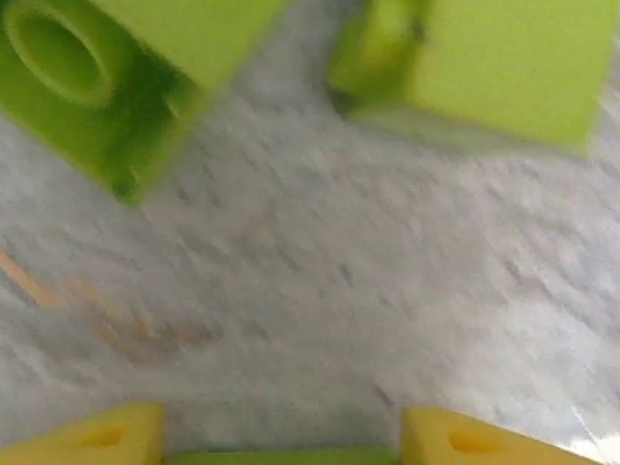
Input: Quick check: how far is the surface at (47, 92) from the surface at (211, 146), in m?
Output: Best guess: 0.023 m.
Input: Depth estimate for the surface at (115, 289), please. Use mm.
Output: Somewhere near 95 mm.
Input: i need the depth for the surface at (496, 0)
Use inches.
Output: I'd say 2.6 in.
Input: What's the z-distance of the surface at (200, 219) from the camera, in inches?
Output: It's roughly 3.8 in from the lens.
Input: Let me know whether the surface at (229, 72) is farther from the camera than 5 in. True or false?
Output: False.
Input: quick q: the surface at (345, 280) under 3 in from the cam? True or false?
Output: False.
